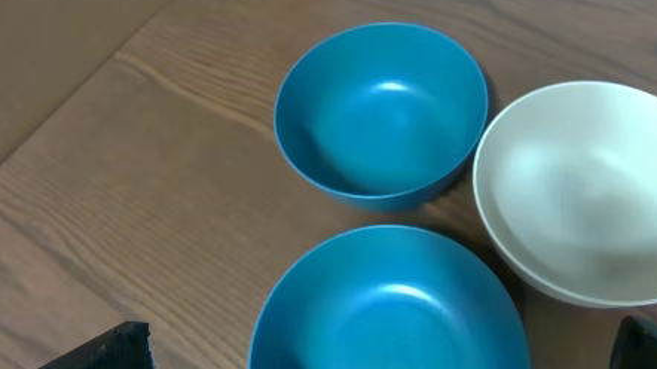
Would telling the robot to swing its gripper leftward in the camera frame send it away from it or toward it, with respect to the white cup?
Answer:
Away from it.
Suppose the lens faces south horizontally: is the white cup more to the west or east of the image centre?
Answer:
West.
